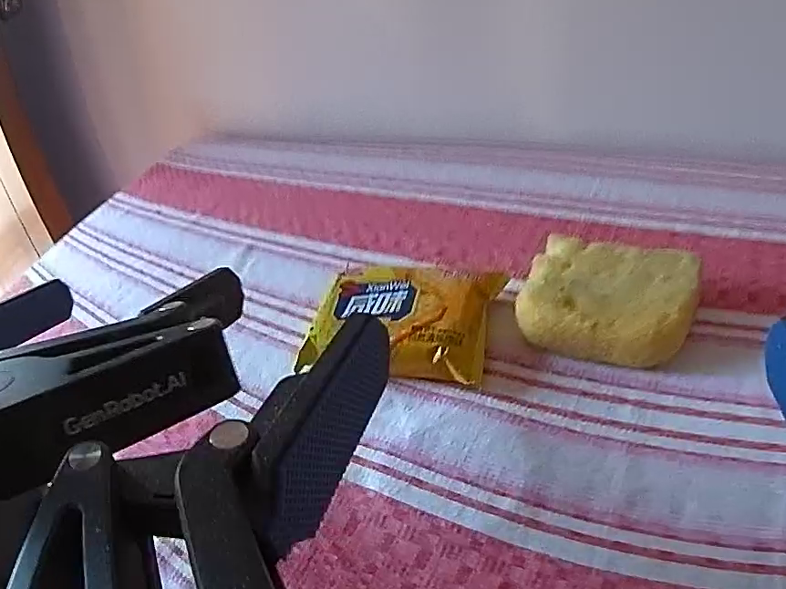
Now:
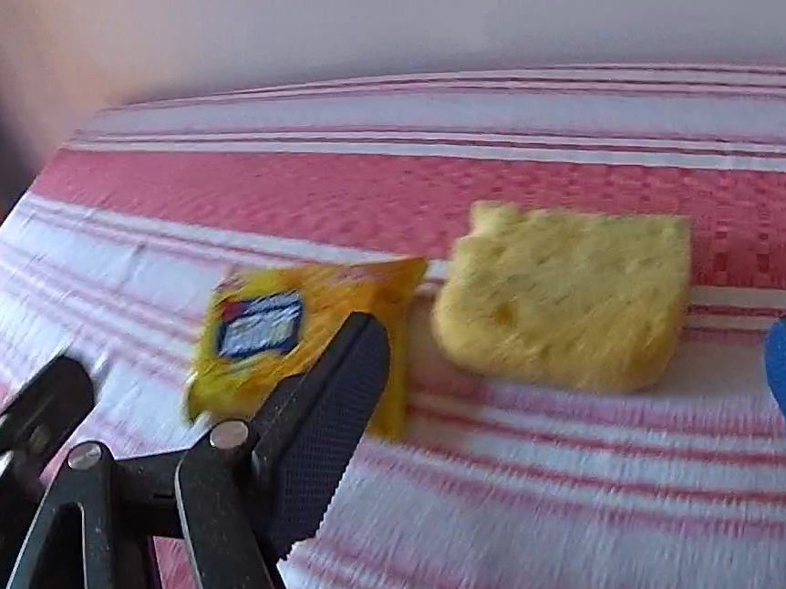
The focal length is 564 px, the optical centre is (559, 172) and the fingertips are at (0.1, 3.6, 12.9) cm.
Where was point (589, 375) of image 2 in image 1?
[621, 346]
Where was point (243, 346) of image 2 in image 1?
[360, 313]
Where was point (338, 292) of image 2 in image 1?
[443, 284]
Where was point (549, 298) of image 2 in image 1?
[599, 294]
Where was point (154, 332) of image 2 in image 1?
[262, 308]
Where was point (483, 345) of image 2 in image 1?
[551, 320]
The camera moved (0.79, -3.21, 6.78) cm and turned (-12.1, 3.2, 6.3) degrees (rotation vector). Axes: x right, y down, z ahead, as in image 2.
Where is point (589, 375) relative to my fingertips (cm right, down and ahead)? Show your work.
In image 1: (621, 346)
Lens distortion: small
Corrected for the turn = (621, 346) rotated by (12.1, -3.2, -6.3) degrees = (599, 216)
Parallax in y = 216 − 375 = -159 px
Pixels from centre = 216 − 172 = 44 px
Depth = (focal length × move down − pixels from centre × move ahead) ÷ parallax = (564 × (-3.21) − 44 × 6.78) ÷ (-159) = (-1810.44 − 298.32) ÷ (-159) = -2108.76 ÷ (-159) = 13.3 cm
Right of the camera ≈ 0.7 cm
Down from the camera ≈ 5.0 cm
Offset = (right, down, depth) − fingertips = (0.7, 5.0, 13.3) − (0.1, 3.6, 12.9) = (0.6, 1.4, 0.4) cm
If I closed now, would that point be between the fingertips? maybe
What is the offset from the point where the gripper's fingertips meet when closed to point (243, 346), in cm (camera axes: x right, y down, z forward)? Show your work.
In image 1: (360, 313)
Lens distortion: too large to triangulate
Depth by eye ≈ 14.7 cm
Right of the camera ≈ -9.7 cm
Down from the camera ≈ 5.3 cm
Offset = (right, down, depth) − fingertips = (-9.7, 5.3, 14.7) − (0.1, 3.6, 12.9) = (-9.8, 1.7, 1.8) cm
If I closed now, would that point be between the fingertips? no
